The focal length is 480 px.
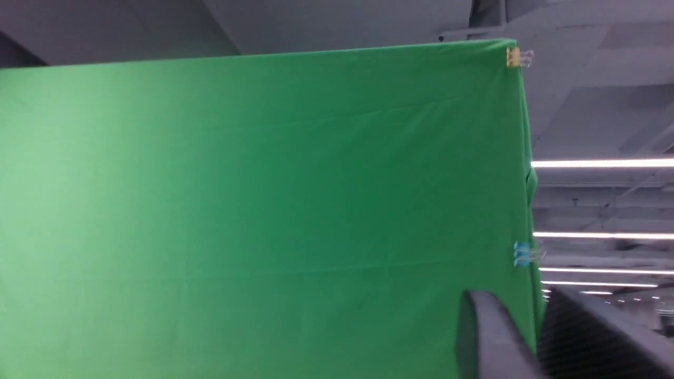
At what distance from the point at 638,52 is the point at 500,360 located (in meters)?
2.387

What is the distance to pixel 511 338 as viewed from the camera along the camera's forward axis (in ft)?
0.296

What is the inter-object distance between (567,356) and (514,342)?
0.018 meters

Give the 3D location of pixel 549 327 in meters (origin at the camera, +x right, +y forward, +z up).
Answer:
(0.045, 0.107, -0.029)

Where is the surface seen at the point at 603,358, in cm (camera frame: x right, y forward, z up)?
(4.6, 8.7, -2.9)

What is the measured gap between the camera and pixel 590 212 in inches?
149.87

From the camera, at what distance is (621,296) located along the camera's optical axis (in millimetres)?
4265

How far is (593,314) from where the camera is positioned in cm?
9.5

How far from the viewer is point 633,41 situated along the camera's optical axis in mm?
1965

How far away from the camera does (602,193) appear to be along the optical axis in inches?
146.90

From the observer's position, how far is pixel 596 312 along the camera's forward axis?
9.6 centimetres

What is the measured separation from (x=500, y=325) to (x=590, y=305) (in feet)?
0.067

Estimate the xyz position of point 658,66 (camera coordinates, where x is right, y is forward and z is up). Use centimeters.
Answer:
(138.6, 213.1, 58.9)

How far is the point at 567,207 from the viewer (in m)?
3.830

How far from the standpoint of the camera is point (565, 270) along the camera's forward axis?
4.178 metres
